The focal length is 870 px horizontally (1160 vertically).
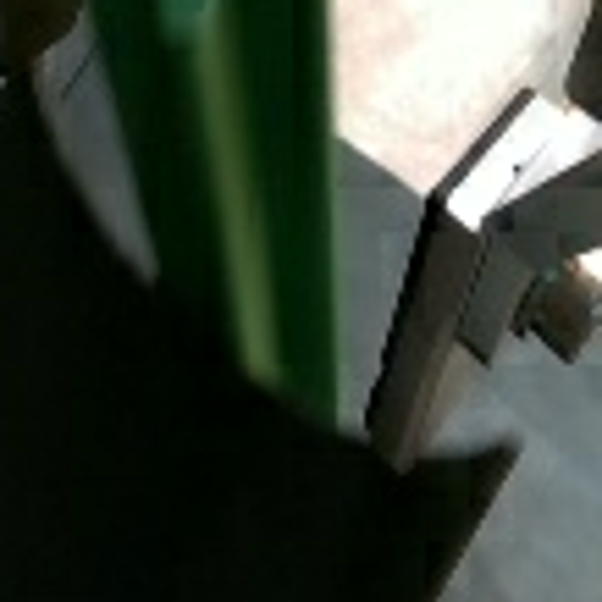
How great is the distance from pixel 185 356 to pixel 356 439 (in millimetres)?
34

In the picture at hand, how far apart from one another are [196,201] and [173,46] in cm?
2.6

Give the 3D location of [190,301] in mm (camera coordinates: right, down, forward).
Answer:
(-20, 0, 155)

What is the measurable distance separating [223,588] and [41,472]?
42mm

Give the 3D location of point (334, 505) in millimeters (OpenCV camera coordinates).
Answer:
(5, 25, 142)

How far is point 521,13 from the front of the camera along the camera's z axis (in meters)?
0.644

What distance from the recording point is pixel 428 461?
0.138 metres

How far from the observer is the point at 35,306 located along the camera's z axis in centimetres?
17.0

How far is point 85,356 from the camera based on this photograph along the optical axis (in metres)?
0.163

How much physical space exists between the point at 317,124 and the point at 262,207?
1.6cm

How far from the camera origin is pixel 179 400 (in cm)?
15.4

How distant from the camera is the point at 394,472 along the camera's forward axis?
0.457 ft

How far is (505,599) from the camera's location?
375mm

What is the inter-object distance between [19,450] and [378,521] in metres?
0.073

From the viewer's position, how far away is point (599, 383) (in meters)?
0.463

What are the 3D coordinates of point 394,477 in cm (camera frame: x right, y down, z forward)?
(1.4, 2.1, 13.9)

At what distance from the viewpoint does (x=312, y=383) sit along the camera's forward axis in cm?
18.2
